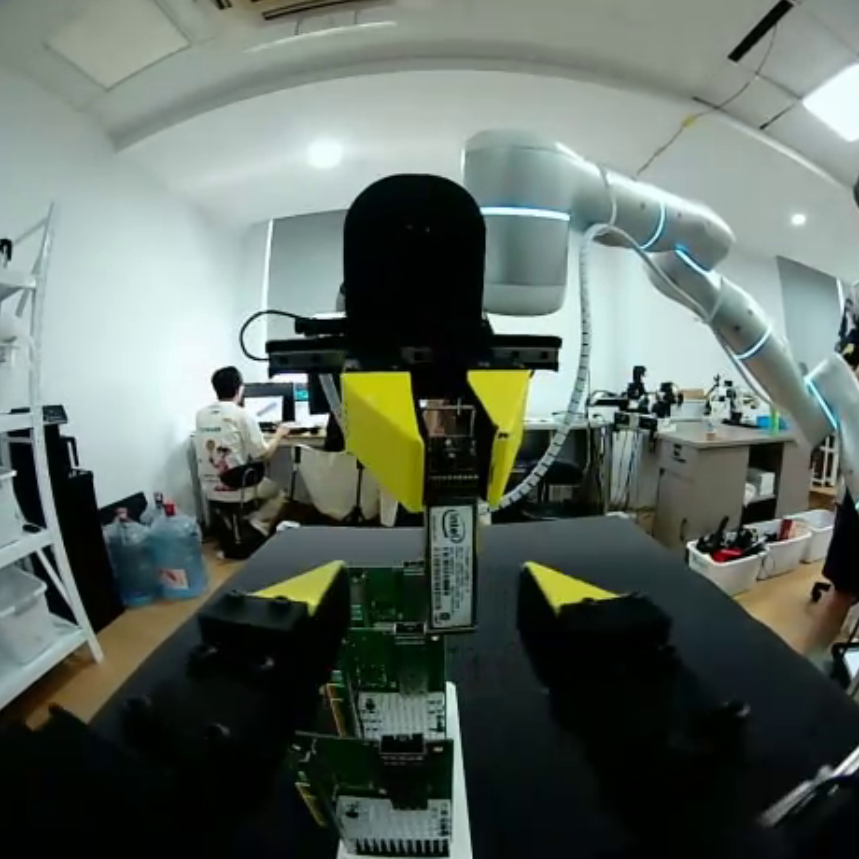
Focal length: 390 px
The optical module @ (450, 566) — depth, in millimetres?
97 mm
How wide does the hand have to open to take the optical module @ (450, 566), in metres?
0.013 m
